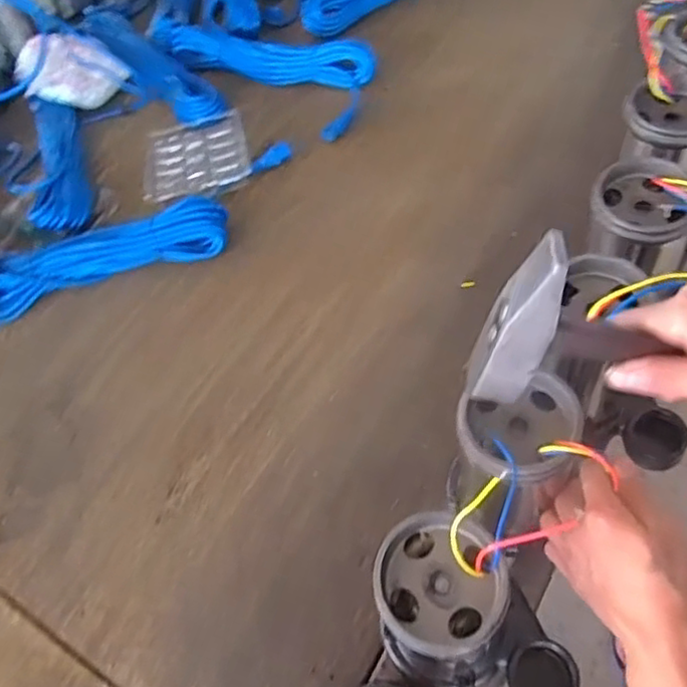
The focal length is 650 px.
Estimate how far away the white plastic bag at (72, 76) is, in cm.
99.9
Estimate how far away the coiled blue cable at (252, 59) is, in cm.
104.2
